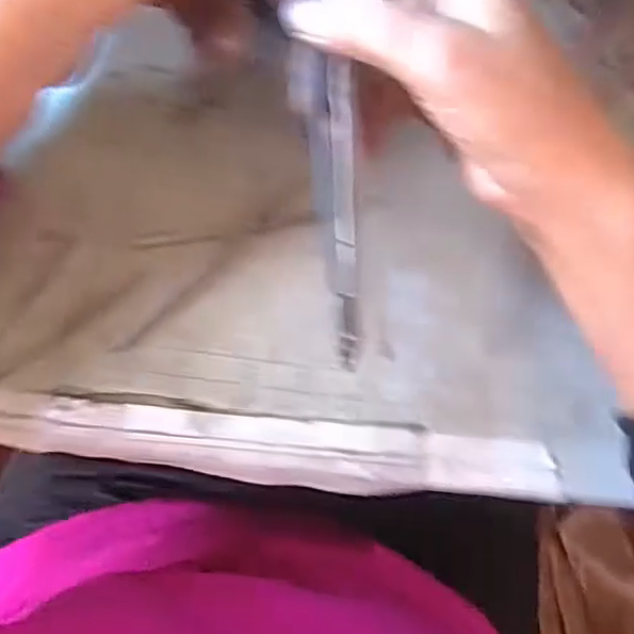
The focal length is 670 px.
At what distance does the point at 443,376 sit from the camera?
0.922ft

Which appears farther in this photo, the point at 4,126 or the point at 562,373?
the point at 562,373

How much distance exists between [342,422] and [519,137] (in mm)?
131

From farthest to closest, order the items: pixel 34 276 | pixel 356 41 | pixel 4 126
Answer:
pixel 34 276, pixel 4 126, pixel 356 41

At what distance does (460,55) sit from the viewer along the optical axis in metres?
0.201

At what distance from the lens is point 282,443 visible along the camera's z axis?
0.271 metres

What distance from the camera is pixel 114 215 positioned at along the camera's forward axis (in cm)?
26.6

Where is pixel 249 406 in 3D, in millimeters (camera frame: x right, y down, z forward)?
(-27, 36, 274)

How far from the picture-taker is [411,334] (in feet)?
0.916

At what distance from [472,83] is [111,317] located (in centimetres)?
16.1

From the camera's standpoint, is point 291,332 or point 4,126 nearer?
point 4,126

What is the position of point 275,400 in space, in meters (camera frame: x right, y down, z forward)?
(-0.017, 0.033, 0.276)

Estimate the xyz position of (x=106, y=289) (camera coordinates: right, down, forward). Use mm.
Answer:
(-84, -11, 265)

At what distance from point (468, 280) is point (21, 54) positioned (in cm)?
18.7

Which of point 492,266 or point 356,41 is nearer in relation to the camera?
point 356,41

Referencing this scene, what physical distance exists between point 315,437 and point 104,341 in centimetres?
9.2

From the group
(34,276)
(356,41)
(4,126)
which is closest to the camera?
(356,41)

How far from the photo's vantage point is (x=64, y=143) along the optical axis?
0.260 m

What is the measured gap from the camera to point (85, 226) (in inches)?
10.38

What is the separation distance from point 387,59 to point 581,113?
64mm

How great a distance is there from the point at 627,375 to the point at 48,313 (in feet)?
0.722

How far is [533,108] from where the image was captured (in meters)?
0.204

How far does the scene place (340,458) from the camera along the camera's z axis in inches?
10.79
